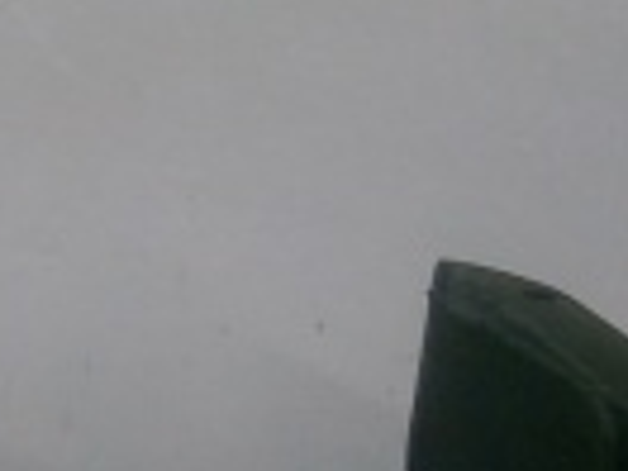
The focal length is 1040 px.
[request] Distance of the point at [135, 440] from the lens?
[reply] approx. 14.2 centimeters
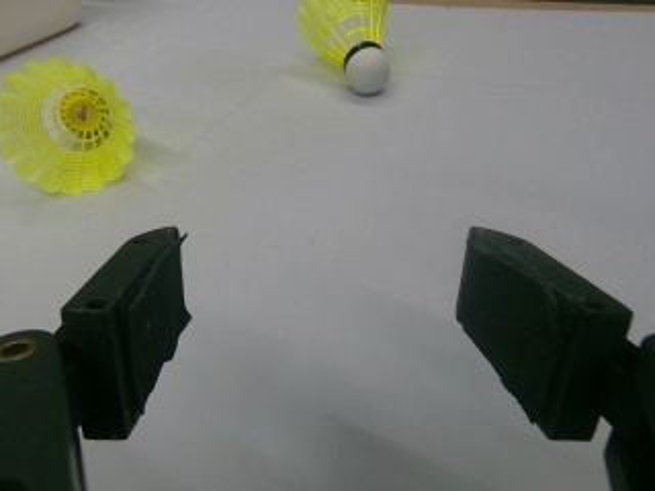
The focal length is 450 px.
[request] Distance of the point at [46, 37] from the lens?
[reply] approx. 39.3 centimeters
